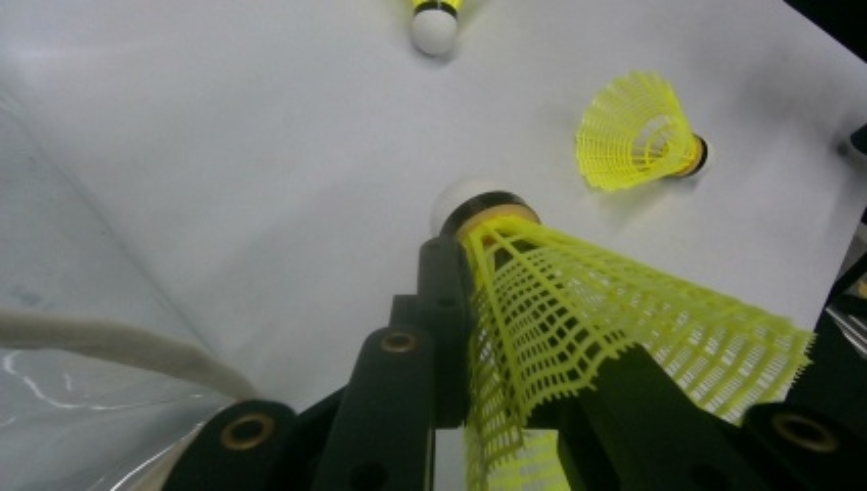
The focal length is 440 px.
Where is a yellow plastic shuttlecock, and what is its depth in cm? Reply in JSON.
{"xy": [639, 146], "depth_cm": 27.0}
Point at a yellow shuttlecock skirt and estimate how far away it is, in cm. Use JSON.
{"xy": [573, 301], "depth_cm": 7.9}
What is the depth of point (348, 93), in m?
0.24
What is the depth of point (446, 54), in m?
0.28
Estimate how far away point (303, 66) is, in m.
0.24
